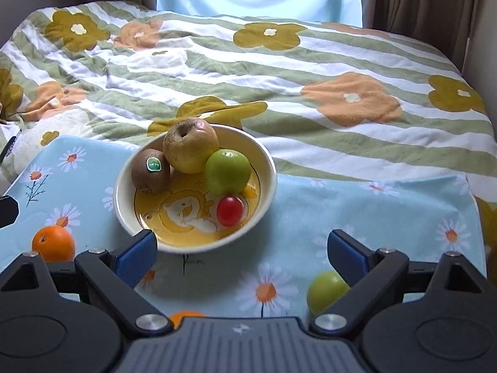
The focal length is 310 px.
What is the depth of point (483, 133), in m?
0.61
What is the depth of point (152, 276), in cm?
30.7
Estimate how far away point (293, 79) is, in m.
0.89
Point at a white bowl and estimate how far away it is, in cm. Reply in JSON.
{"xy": [232, 138], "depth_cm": 41.1}
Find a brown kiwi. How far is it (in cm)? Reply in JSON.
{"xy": [150, 174], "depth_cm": 36.1}
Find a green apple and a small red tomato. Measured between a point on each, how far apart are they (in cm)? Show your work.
Green apple: at (227, 169), depth: about 34.4 cm
Small red tomato: at (230, 210), depth: about 33.0 cm
Difference across the image: about 4.4 cm
Depth difference = 34.4 - 33.0 = 1.4 cm
Total distance = sqrt(difference across the image^2 + depth difference^2) = sqrt(4.4^2 + 1.4^2) = 4.6 cm
